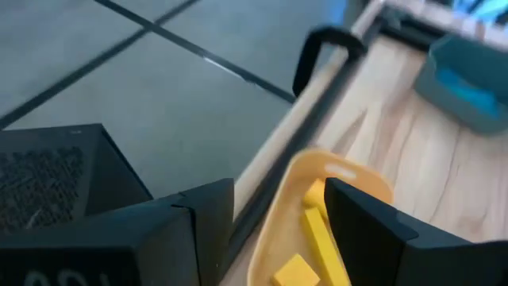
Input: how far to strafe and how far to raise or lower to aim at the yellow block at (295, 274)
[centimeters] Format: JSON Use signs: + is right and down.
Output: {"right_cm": 2.3, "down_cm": 12.3}
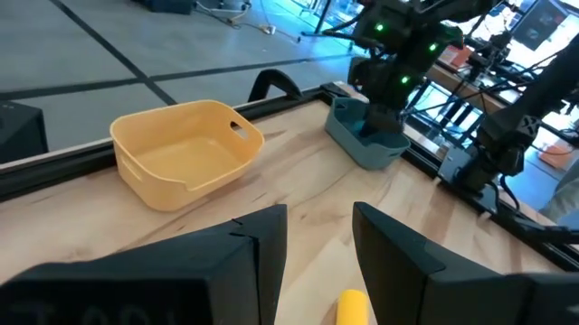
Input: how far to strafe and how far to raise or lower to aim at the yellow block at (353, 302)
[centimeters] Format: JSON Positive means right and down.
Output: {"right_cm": 4.7, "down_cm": 16.2}
